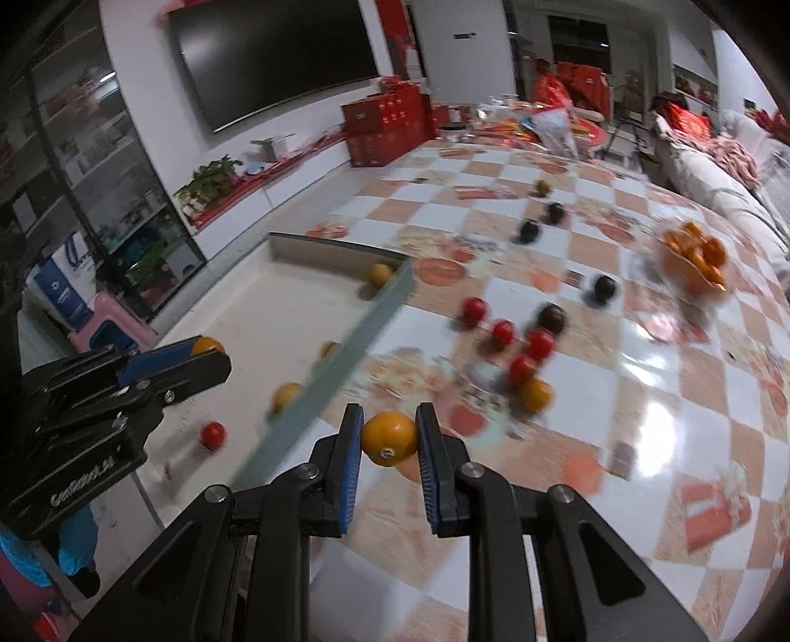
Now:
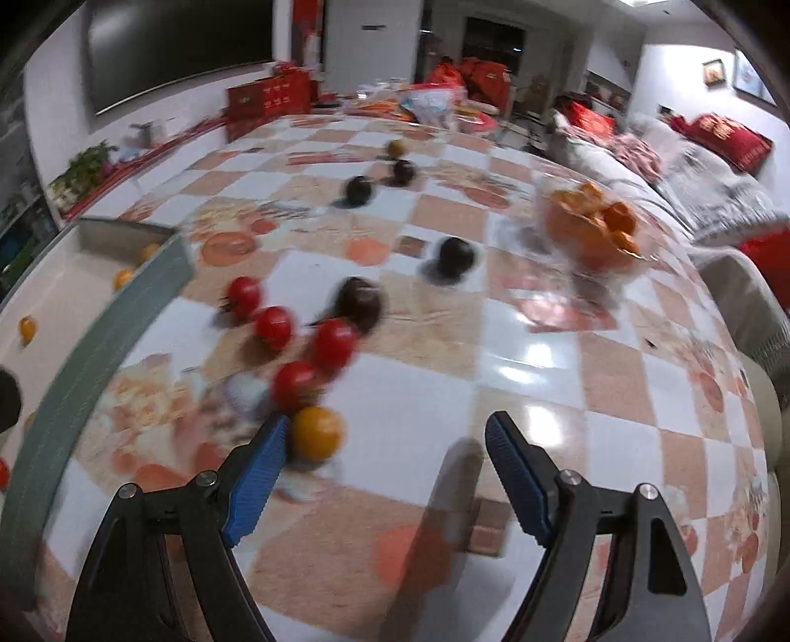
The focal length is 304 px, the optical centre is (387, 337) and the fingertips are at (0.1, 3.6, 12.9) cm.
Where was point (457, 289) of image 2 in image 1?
[605, 311]
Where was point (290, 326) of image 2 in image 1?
[512, 332]
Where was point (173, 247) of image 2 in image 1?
[408, 269]
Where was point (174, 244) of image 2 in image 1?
[408, 267]
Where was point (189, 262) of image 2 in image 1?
[413, 280]
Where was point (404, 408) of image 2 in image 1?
[579, 386]
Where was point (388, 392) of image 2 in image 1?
[571, 376]
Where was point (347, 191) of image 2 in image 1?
[521, 230]
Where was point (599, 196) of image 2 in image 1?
[698, 234]
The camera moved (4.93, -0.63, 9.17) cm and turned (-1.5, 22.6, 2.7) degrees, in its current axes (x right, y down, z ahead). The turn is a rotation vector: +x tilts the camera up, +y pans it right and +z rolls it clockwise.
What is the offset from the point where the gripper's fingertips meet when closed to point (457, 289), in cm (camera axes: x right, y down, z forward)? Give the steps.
Same point in image 1: (605, 311)
Lens distortion: too large to triangulate
Depth by eye ≈ 18.1 cm
Right of the camera ≈ 4.3 cm
Down from the camera ≈ -3.0 cm
From the fingertips = (right, down, depth) − fingertips = (4.3, -3.0, 18.1) − (0.1, 3.6, 12.9) = (4.2, -6.6, 5.2) cm
Would closing now pinch that exact spot? no
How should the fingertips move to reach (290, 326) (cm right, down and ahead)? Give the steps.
Same point in image 1: (512, 332)
Lens distortion: too large to triangulate
Depth by eye ≈ 13.4 cm
Right of the camera = (x − centre x) × depth / focal length = (290 − 387) × 13.4 / 304 = -4.3 cm
Down from the camera = (y − centre y) × depth / focal length = (326 − 337) × 13.4 / 304 = -0.5 cm
From the fingertips = (right, down, depth) − fingertips = (-4.3, -0.5, 13.4) − (0.1, 3.6, 12.9) = (-4.4, -4.1, 0.5) cm
Would closing now pinch that exact spot? no
